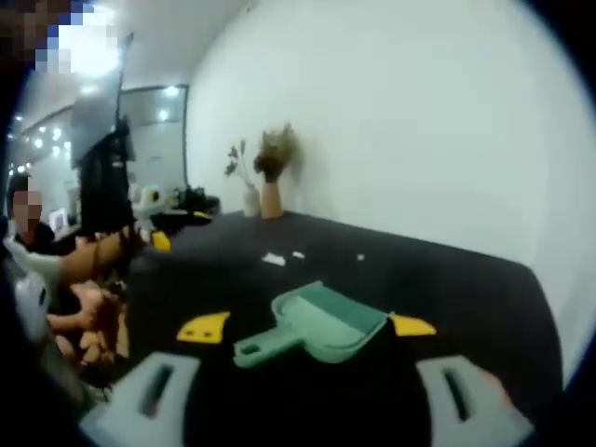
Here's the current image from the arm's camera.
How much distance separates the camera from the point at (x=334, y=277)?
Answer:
355 millimeters
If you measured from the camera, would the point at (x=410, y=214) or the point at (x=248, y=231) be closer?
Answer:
the point at (x=410, y=214)
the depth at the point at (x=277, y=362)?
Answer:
180 millimeters
